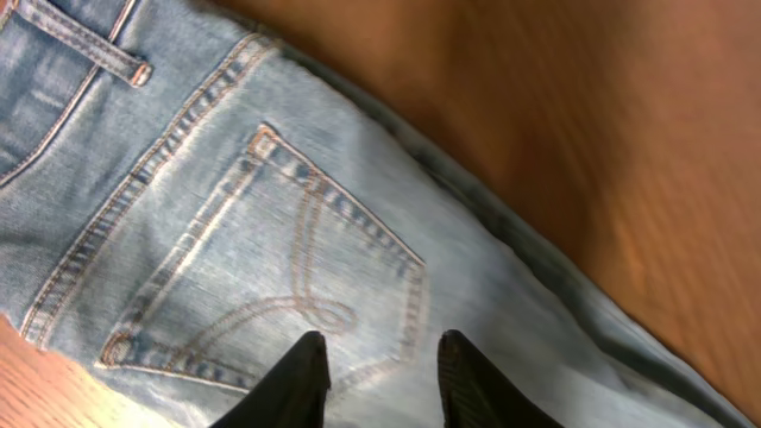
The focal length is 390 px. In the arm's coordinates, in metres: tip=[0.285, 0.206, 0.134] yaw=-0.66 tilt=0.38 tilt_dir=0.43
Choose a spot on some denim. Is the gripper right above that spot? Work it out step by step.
Denim: at (236, 213)
Where the gripper would land: (344, 252)
Offset right in the image ~ -0.053 m
Offset up in the image ~ 0.022 m
Image right, in the arm's axes = (cos(yaw), sin(yaw)) = (cos(-0.66), sin(-0.66)) = (0.790, -0.613)
Image up, in the arm's axes = (-sin(yaw), cos(yaw)) = (0.613, 0.790)
Move = offset right * image right + offset up * image up = -0.053 * (0.790, -0.613) + 0.022 * (0.613, 0.790) = (-0.028, 0.050) m
Goal = tip + move = (0.285, 0.206) + (-0.028, 0.050) = (0.257, 0.256) m
Length of the move = sqrt((-0.028)**2 + 0.050**2) = 0.057 m
Lined up (within 0.02 m)? 0.057 >= 0.02, so no
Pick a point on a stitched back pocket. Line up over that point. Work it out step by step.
Stitched back pocket: at (287, 265)
Where the gripper would land: (344, 252)
Offset right in the image ~ -0.029 m
Offset up in the image ~ -0.006 m
Image right, in the arm's axes = (cos(yaw), sin(yaw)) = (cos(-0.66), sin(-0.66)) = (0.790, -0.613)
Image up, in the arm's axes = (-sin(yaw), cos(yaw)) = (0.613, 0.790)
Move = offset right * image right + offset up * image up = -0.029 * (0.790, -0.613) + (-0.006) * (0.613, 0.790) = (-0.027, 0.013) m
Goal = tip + move = (0.285, 0.206) + (-0.027, 0.013) = (0.258, 0.219) m
Length of the move = sqrt((-0.027)**2 + 0.013**2) = 0.030 m
Lined up before the move (within 0.02 m)? 0.030 >= 0.02, so no
